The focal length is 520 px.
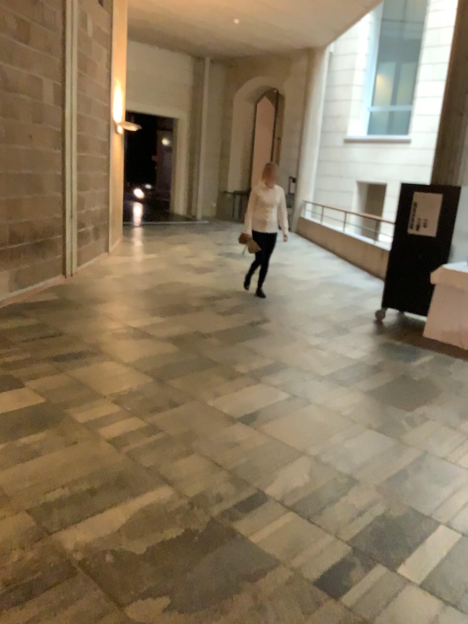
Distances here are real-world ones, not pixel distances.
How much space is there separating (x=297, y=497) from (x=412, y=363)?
2.45 metres

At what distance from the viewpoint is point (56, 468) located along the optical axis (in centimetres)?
259

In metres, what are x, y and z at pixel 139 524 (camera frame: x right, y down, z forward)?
(-0.41, 0.91, 2.24)

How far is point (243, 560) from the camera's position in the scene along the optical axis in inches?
81.5

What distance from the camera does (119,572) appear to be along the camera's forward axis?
6.46 feet

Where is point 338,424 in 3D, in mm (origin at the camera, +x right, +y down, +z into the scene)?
(658, 723, 3328)

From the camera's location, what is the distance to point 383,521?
2389 mm

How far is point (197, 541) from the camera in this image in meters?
2.16

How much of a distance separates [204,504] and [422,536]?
97cm

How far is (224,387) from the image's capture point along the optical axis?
375 cm

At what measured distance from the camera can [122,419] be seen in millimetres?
3166

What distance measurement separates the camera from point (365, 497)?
2.56 meters

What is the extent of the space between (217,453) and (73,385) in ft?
4.19

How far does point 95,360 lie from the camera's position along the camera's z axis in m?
4.07

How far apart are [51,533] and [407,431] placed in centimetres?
218

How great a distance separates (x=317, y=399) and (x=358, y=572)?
5.47ft

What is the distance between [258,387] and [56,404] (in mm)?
1391

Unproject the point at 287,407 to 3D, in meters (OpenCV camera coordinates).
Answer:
(0.35, 0.65, 3.52)
